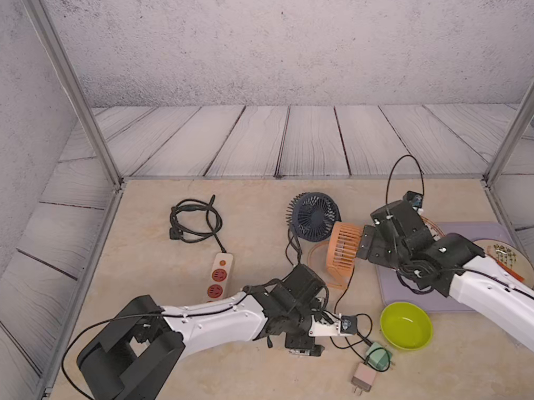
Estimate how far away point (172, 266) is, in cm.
103.7
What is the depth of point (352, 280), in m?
1.01
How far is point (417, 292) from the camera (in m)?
0.64
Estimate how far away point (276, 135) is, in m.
1.15
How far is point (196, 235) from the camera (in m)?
1.07
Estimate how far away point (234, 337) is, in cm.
58.1
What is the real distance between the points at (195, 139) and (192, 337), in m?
0.77
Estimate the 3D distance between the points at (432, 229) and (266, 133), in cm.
53.2
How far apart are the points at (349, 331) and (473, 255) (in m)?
0.29
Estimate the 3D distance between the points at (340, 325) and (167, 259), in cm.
52.3
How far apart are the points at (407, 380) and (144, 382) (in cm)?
60.6
